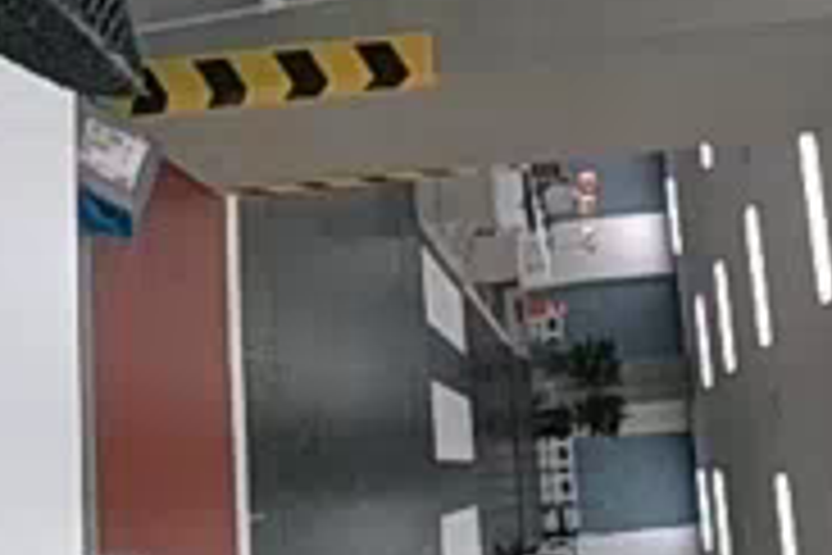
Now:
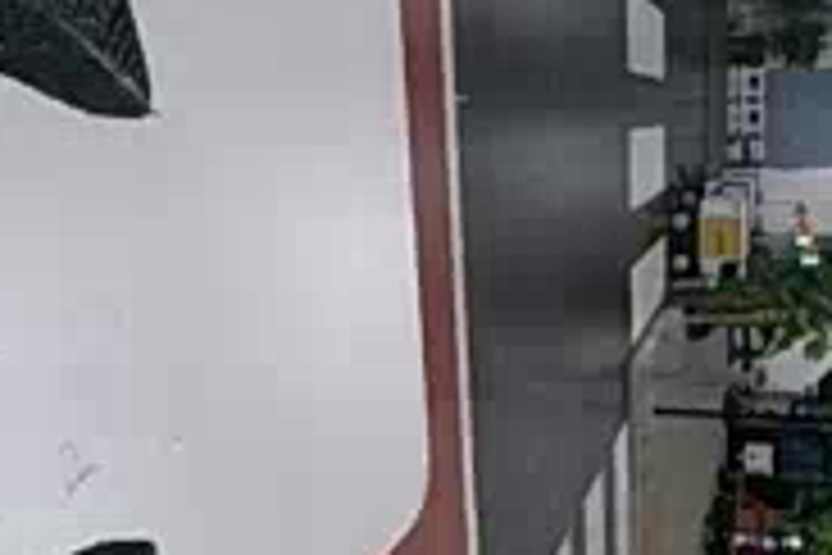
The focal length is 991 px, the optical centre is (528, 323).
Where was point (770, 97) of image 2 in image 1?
[580, 465]
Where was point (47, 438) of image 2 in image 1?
out of view
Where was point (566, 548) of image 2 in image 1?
out of view
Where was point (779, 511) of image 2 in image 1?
out of view
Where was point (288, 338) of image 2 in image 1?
out of view
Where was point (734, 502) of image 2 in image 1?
out of view
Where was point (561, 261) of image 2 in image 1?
out of view
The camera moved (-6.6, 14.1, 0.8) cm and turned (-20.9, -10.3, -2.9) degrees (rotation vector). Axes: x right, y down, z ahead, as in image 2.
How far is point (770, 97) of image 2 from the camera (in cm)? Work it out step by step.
Same point in image 1: (580, 465)
Lens distortion: small
With the camera's turn undone = (580, 465) rotated by (20.9, 10.3, 2.9) degrees = (768, 104)
Parallax in y = 104 − 97 = 7 px, too small to triangulate
Estimated depth ≈ 1435.5 cm
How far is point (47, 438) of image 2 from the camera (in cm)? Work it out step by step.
Same point in image 1: out of view, so can't triangulate
Estimated depth ≈ 33.9 cm
